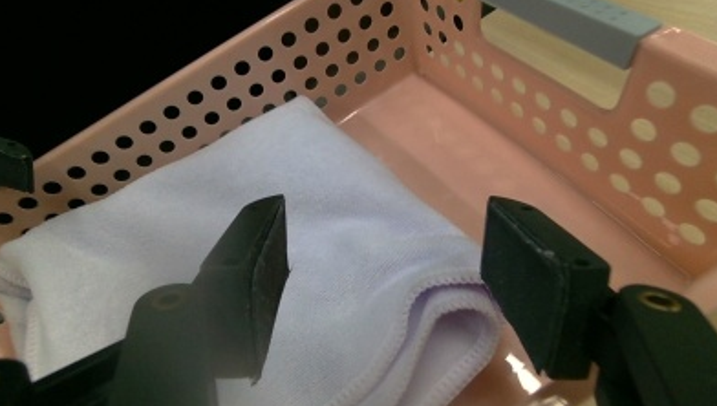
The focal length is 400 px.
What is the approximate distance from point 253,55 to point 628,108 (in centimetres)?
17.8

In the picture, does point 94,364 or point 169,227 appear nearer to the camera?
point 94,364

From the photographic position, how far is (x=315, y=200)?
187mm

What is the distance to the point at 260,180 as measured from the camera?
0.196 meters

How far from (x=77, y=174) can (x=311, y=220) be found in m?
0.139

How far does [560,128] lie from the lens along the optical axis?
18.2 centimetres

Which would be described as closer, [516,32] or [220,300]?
[220,300]

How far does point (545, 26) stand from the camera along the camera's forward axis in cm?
16.1

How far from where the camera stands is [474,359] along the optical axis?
0.130 meters

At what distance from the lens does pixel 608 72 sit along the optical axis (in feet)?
0.754

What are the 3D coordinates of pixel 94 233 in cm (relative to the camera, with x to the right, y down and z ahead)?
(-13.0, 1.5, 19.1)

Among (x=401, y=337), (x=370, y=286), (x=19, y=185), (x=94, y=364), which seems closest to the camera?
(x=94, y=364)

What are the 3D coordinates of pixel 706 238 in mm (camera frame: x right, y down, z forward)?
(123, 13, 142)

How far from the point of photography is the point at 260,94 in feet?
0.766

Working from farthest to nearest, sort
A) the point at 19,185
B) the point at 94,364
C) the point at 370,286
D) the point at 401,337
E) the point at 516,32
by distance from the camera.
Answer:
the point at 516,32
the point at 19,185
the point at 370,286
the point at 401,337
the point at 94,364

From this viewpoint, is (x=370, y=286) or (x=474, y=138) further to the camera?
(x=474, y=138)

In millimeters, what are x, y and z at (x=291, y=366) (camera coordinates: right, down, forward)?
(-26, 63, 153)

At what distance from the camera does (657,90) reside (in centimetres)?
13.2

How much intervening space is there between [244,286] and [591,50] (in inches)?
5.92

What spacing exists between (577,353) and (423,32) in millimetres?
215

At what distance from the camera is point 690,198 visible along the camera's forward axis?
14.0 centimetres

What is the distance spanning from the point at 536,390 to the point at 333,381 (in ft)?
0.255

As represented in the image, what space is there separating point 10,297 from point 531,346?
23.8 centimetres
